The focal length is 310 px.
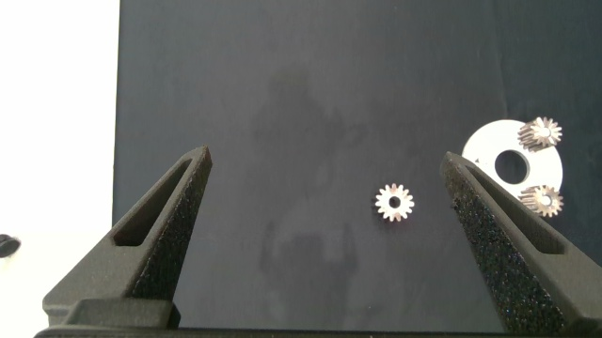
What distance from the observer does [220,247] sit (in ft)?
1.403

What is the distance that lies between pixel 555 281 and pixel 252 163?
0.401 meters

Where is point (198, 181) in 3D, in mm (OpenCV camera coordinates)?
(-37, 5, 109)

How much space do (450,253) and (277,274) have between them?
239 millimetres

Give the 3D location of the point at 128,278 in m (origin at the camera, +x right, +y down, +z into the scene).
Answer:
(-0.038, 0.024, 0.067)

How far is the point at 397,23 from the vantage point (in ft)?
1.591

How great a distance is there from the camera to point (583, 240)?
16.41 inches

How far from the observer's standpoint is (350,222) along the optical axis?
430mm

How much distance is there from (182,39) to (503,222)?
20.40 inches

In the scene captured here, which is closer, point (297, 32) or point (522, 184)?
point (522, 184)

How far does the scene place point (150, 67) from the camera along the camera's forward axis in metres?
0.477

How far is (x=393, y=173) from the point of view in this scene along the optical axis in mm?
441

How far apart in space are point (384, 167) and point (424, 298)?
18.6 centimetres

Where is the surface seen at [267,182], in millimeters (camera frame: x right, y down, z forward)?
(-48, 20, 442)

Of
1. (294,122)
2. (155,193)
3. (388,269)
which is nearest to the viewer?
(155,193)

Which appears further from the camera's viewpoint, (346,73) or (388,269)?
(346,73)

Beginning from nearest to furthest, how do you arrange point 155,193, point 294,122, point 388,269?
point 155,193 < point 388,269 < point 294,122

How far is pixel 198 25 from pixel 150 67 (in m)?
0.101

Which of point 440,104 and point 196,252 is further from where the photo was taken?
point 440,104

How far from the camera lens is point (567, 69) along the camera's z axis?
1.522ft

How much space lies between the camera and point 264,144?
0.452 m

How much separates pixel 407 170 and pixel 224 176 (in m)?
0.266

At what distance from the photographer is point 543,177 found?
0.427 m
